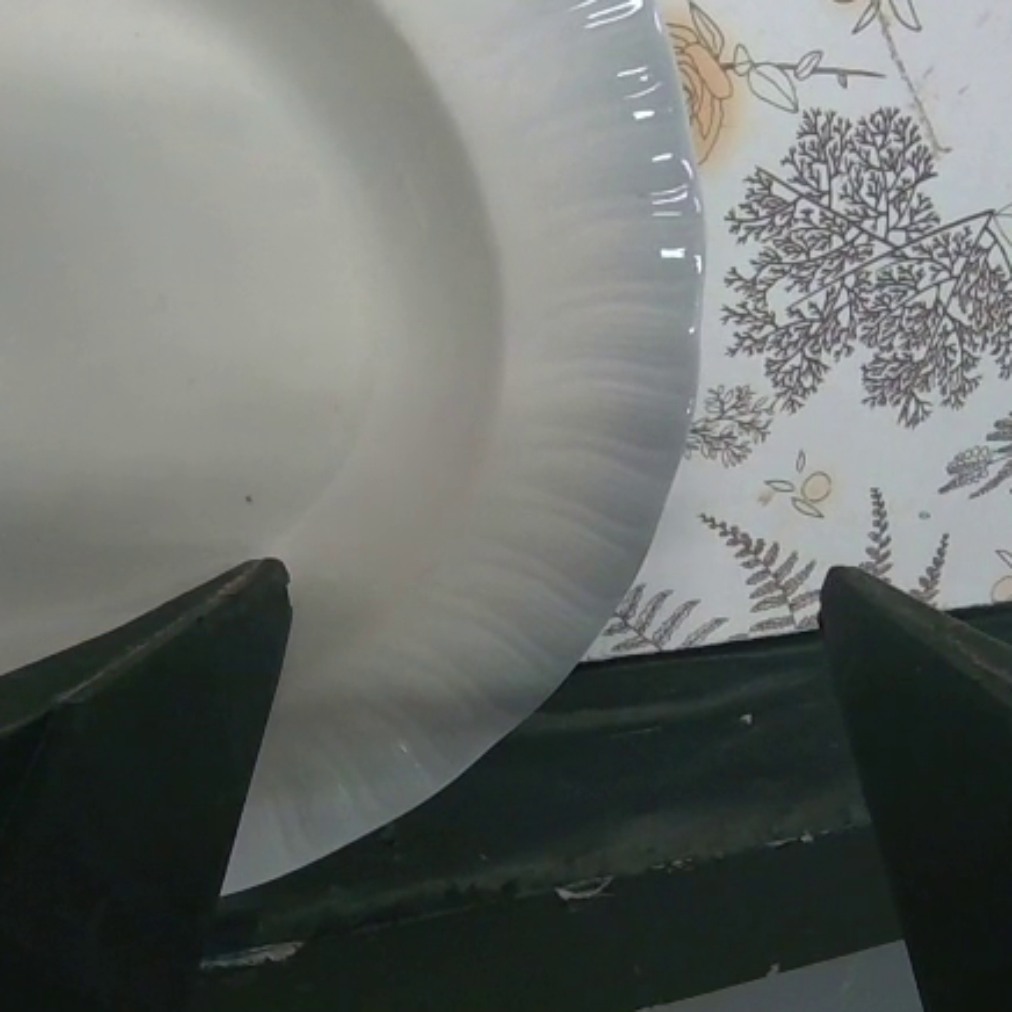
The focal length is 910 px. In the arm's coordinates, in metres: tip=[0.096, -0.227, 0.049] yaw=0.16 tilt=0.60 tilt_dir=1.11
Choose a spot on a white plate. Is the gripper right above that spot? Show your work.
White plate: at (189, 261)
Going straight down, the gripper lands at: (553, 587)
Offset right in the picture ≈ -0.048 m
Offset up in the picture ≈ 0.051 m
Picture right, in the arm's axes = (cos(yaw), sin(yaw)) = (cos(0.16), sin(0.16)) = (0.987, 0.159)
Picture up, in the arm's axes = (-sin(yaw), cos(yaw)) = (-0.159, 0.987)
Move = offset right × picture right + offset up × picture up = -0.048 × (0.987, 0.159) + 0.051 × (-0.159, 0.987) = (-0.055, 0.043) m
New position = tip + move = (0.096, -0.227) + (-0.055, 0.043) = (0.041, -0.184) m
Distance to move = √((-0.055)² + 0.043²) = 0.070 m
Lined up (within 0.02 m)? 0.070 ≥ 0.02, so no
